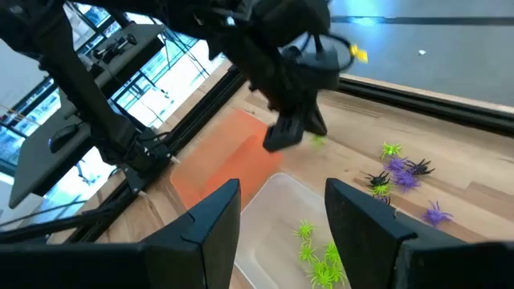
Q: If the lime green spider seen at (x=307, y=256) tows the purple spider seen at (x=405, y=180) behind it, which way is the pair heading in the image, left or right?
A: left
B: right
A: A
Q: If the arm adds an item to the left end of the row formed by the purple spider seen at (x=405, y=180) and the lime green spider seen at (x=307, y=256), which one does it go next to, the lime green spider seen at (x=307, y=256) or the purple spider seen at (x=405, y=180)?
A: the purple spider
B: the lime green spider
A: B
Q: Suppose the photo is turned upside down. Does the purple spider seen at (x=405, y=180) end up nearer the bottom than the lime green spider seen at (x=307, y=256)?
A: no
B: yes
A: B
